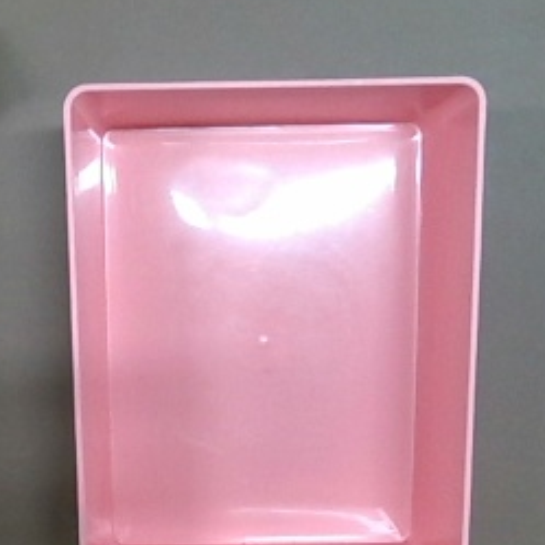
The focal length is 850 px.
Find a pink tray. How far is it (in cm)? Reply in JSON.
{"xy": [274, 239], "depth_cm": 58.9}
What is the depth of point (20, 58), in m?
0.573
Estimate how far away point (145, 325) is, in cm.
60.2
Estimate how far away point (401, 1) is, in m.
0.561
